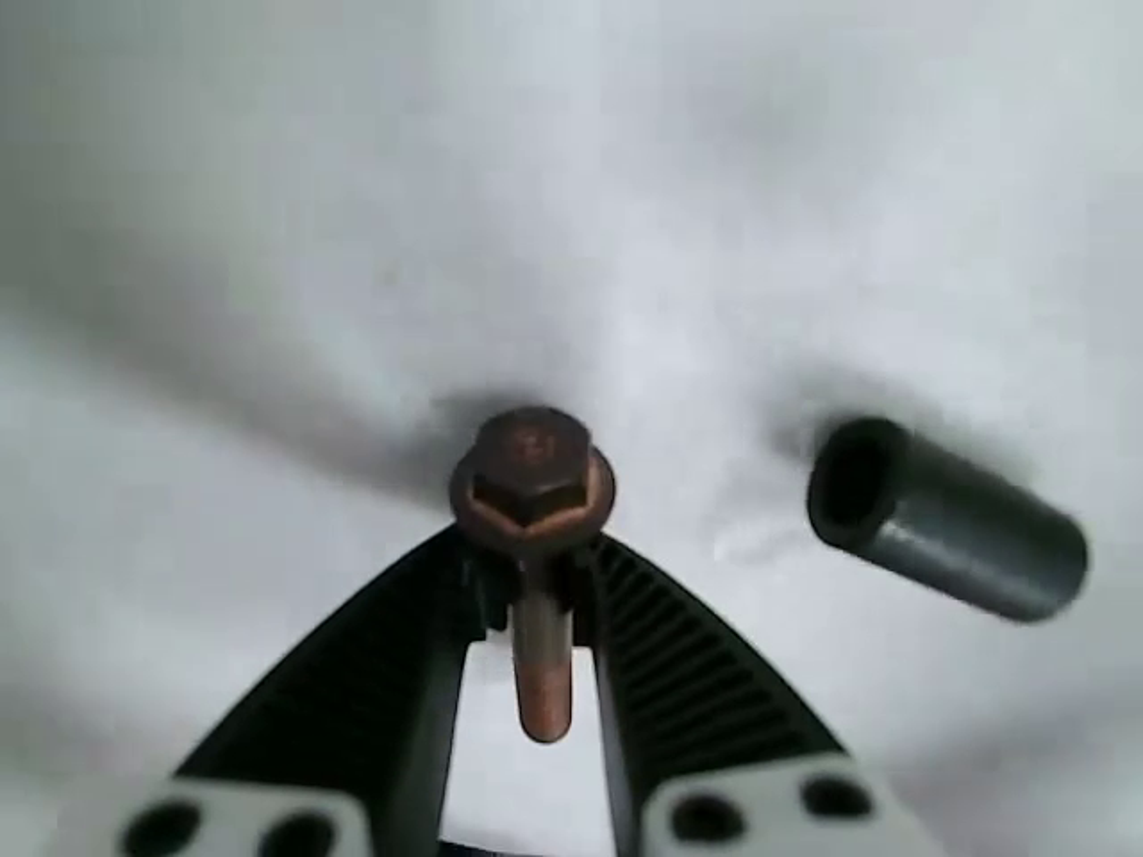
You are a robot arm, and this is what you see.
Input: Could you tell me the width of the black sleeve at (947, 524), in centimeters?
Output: About 2.1 centimeters.
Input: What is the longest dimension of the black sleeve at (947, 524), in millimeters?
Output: About 52 millimeters.
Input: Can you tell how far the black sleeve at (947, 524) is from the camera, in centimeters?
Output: About 12.5 centimeters.
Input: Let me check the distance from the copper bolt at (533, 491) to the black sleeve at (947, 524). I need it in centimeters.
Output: About 6.5 centimeters.
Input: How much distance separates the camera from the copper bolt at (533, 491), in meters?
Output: About 0.110 meters.
